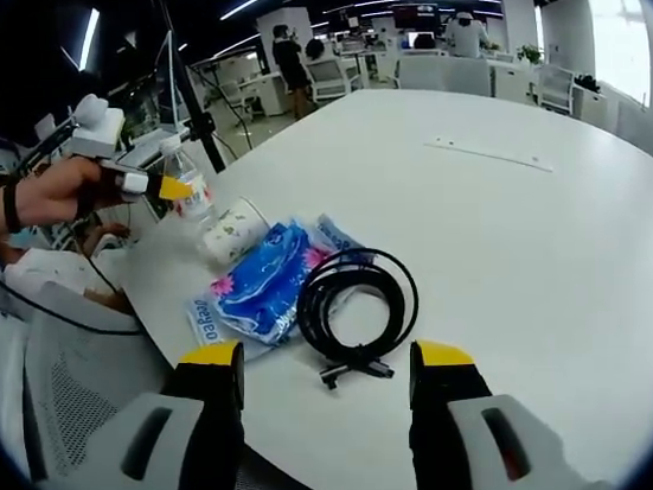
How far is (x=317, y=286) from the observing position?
0.246 meters

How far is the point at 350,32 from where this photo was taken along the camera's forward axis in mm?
2677

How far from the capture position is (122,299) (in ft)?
1.083

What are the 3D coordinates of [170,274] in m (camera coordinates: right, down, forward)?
(-0.246, 0.050, 0.339)

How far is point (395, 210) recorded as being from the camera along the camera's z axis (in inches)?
13.39

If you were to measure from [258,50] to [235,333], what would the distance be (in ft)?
19.050

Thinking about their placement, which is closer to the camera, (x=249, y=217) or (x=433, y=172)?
(x=249, y=217)

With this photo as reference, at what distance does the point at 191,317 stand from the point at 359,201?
281mm

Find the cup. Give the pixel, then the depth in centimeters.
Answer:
[228,229], 29.9 centimeters

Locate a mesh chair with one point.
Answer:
(83, 395)

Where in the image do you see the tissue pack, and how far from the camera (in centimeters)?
(255, 286), 24.7 centimeters

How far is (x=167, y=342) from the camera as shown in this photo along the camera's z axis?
24.8 cm

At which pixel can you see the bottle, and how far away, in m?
(192, 190), 0.295 m

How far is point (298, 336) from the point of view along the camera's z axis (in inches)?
9.20

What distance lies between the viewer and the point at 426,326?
0.699 ft

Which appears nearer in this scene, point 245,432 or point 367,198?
point 245,432

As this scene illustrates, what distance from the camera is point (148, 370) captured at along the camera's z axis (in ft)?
0.719

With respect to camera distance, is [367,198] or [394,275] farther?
[367,198]

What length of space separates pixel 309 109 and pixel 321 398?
12.457 ft

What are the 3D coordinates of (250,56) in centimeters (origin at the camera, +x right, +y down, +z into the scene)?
(-156.2, -391.1, 394.8)

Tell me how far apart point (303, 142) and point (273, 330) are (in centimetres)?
51.2
